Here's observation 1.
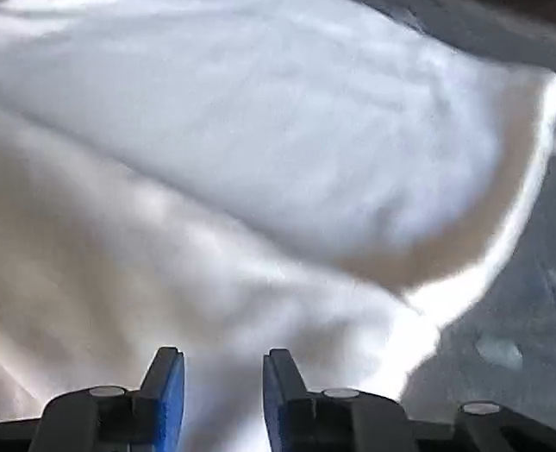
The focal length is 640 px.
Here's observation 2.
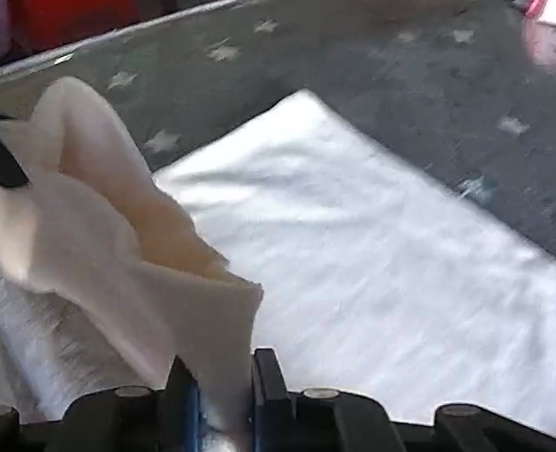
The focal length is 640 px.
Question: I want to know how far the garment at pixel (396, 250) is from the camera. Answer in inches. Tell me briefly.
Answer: 13.4 inches, roughly.

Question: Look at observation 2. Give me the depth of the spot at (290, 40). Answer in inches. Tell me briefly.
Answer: Somewhere near 20.9 inches.

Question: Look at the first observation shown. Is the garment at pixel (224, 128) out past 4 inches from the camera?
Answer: yes

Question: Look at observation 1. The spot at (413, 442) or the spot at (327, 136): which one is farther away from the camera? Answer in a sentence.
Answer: That's the spot at (327, 136).

